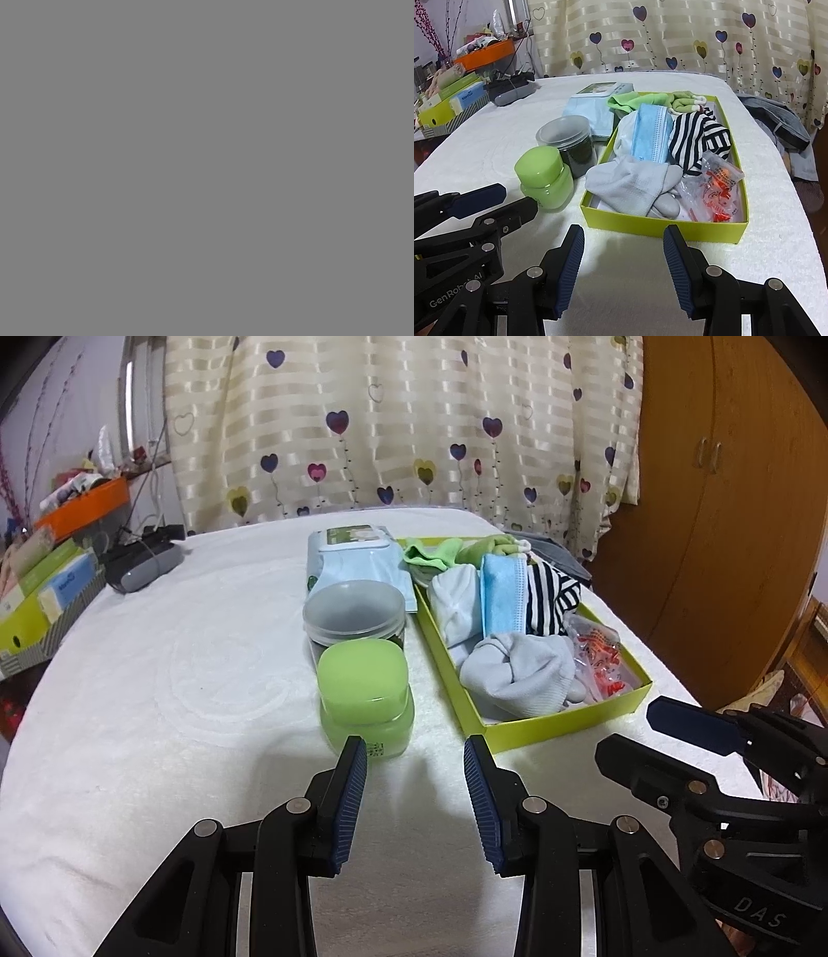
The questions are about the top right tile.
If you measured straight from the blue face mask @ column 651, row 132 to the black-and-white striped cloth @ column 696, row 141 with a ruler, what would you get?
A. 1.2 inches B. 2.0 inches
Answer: B
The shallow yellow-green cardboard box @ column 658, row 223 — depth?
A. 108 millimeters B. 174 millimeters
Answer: B
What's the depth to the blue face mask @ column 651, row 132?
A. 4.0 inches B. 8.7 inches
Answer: B
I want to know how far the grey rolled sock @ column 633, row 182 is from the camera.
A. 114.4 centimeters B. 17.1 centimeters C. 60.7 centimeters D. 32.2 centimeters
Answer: B
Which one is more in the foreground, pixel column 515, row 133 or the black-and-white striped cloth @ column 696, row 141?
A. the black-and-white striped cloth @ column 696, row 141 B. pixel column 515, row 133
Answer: A
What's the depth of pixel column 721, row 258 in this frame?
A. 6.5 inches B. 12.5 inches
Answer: A
